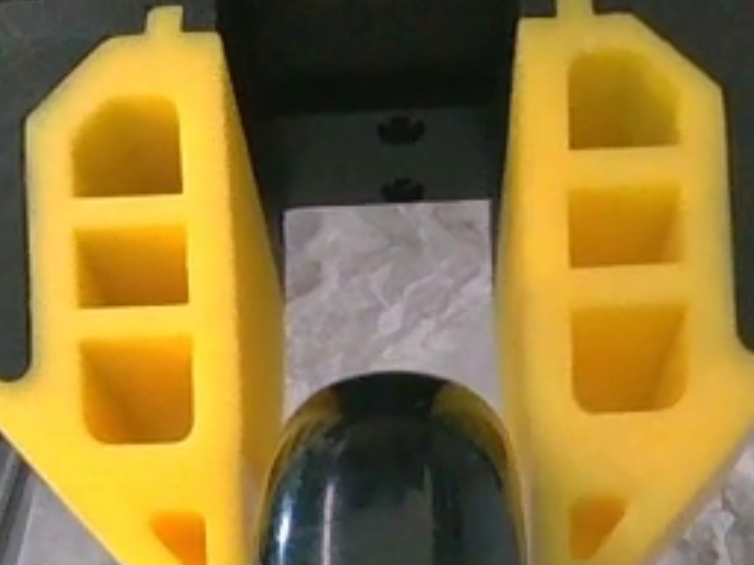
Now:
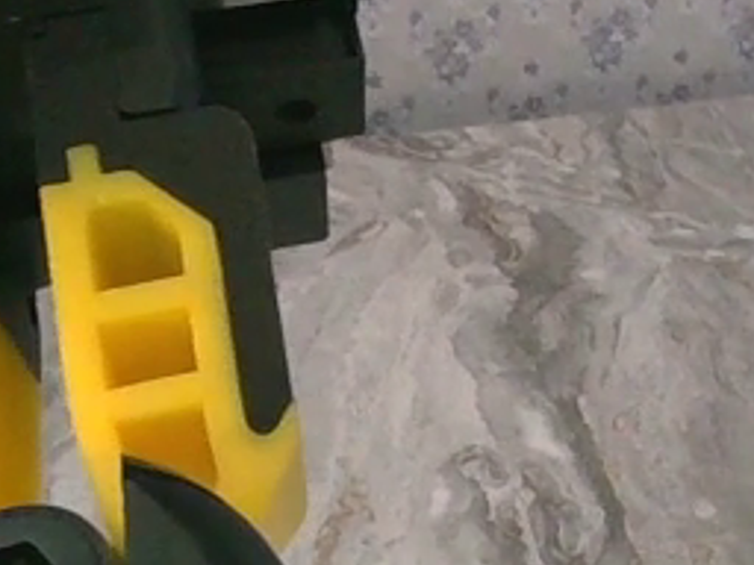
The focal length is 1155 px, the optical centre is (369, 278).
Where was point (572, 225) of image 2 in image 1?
out of view
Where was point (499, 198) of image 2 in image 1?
hidden
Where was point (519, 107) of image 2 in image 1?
hidden
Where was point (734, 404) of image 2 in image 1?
out of view
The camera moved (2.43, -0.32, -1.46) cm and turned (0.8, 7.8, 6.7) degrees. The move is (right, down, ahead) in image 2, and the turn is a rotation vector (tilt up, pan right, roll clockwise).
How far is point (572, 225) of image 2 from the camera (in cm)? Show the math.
Match in image 1: out of view, so can't triangulate
Estimated depth ~ 68.9 cm
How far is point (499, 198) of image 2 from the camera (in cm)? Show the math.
Match in image 1: hidden, so can't triangulate
Estimated depth ~ 71.4 cm
